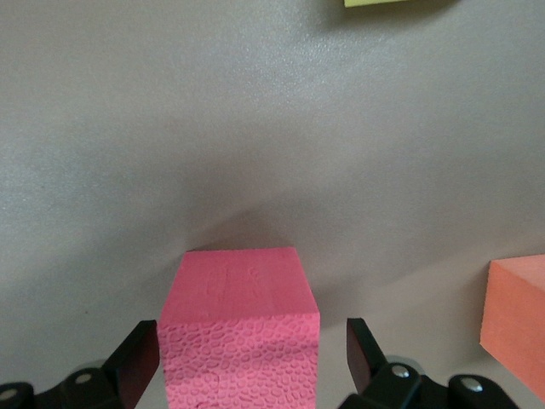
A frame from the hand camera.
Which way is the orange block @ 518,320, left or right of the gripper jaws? right
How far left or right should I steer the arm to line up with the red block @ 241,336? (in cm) 0.2 left
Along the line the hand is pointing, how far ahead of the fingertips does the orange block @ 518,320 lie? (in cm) 1.4
